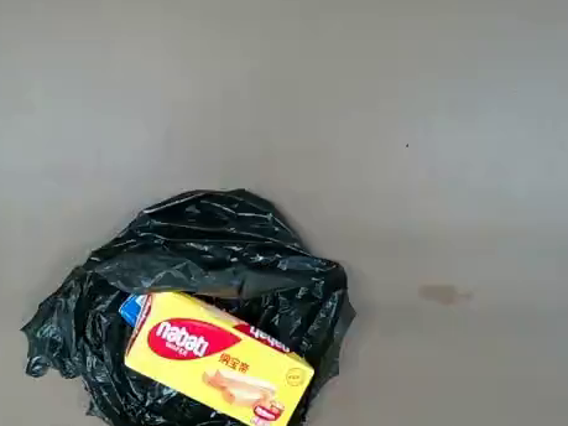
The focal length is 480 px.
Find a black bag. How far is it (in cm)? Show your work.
Position in the image: (224, 247)
Edge pixels: (101, 248), (303, 419)
Span in the image = sqrt((303 - 101)**2 + (419 - 248)**2) = 265 px
Real span ~ 32.6 cm
Depth = focal length * real span / span in the image = 480 * 32.6 / 265 = 59.0 cm
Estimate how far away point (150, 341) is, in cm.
53.0
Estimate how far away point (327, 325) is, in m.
0.592
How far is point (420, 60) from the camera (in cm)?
56.4
